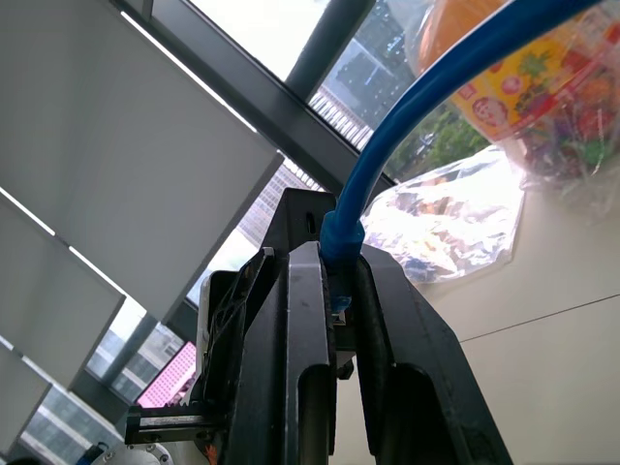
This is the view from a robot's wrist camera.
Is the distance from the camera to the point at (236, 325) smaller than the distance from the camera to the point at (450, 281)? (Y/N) Y
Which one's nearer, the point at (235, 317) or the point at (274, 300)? The point at (274, 300)
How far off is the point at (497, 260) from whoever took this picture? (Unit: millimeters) 408 millimetres
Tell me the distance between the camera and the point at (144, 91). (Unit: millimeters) 1233 millimetres
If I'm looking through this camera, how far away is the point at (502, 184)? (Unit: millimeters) 471 millimetres
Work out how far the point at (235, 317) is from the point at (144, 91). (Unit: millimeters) 1303 millimetres
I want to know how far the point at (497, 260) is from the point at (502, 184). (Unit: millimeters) 116 millimetres
